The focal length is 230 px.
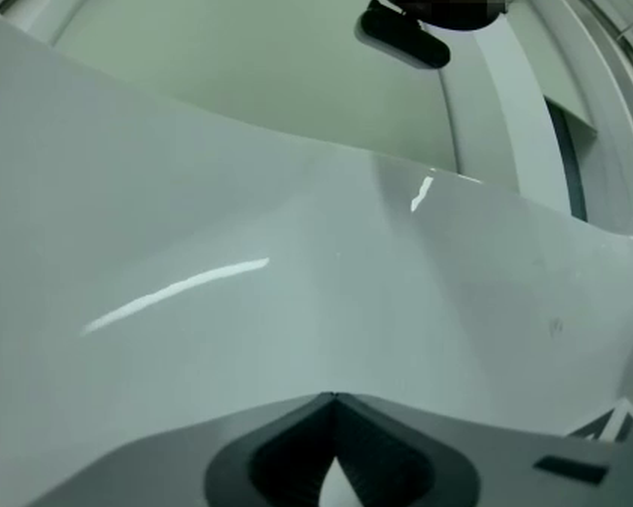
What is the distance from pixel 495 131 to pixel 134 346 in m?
0.780

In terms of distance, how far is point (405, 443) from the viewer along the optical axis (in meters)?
0.051

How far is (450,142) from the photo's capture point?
0.510 metres

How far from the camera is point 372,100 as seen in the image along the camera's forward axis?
1.609ft

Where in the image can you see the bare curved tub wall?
(160, 244)

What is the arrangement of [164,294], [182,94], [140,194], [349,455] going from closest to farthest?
1. [349,455]
2. [164,294]
3. [140,194]
4. [182,94]

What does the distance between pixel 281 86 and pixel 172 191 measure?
1.093ft

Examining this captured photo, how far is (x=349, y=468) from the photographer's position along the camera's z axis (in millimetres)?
76

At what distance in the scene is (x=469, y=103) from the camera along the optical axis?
45.7cm

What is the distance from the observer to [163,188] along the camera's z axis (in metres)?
0.365

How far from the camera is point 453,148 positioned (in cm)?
51.1

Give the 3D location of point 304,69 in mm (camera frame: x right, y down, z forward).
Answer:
(-37, -442, 477)

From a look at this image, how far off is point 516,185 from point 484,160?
11.6 centimetres

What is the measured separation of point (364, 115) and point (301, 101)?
0.145 m

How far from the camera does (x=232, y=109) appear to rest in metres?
0.447

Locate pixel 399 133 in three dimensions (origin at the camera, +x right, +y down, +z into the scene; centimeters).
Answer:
(18.9, -29.0, 49.1)

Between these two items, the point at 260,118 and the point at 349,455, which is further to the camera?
the point at 260,118

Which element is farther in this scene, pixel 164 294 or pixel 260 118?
pixel 260 118
